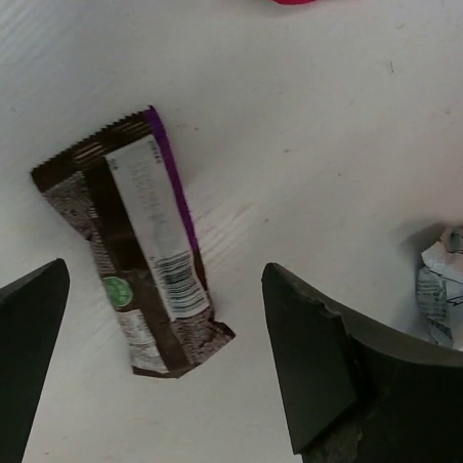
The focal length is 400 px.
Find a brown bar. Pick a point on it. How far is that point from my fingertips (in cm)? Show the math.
Where the fingertips would meet: pixel (163, 268), depth ≈ 14.9 cm
Brown bar: pixel (134, 268), depth ≈ 18.0 cm
Ahead = object depth − fingertip depth = 18.0 − 14.9 = 3.1 cm
Right of the fingertips ≈ -1.4 cm
Down from the fingertips ≈ 0.4 cm
Straight-line distance = √(ahead² + right² + down²) = √(3.1² + (-1.4)² + 0.4²) = 3.4 cm
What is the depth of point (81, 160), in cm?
17.3
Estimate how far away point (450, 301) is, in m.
0.227
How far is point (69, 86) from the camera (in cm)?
17.2
